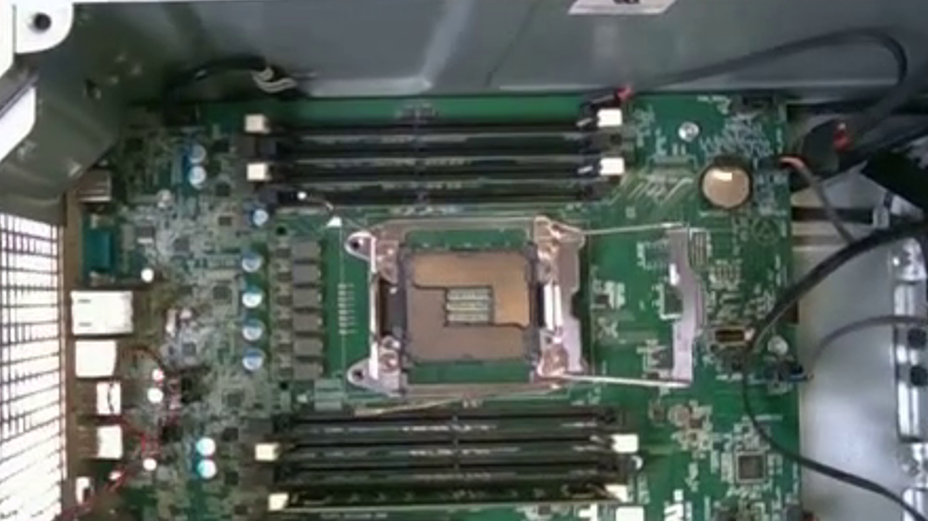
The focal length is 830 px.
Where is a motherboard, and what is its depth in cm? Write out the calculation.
Position in the image: (443, 325)
Opposite edges: (81, 395), (737, 395)
Size in the image = 737 - 81 = 656 px
Real size ≈ 27.7 cm
Depth = focal length * real size / size in the image = 830 * 27.7 / 656 = 35.0 cm
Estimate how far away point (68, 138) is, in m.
0.27
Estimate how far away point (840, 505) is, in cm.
36.5
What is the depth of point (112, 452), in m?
0.34
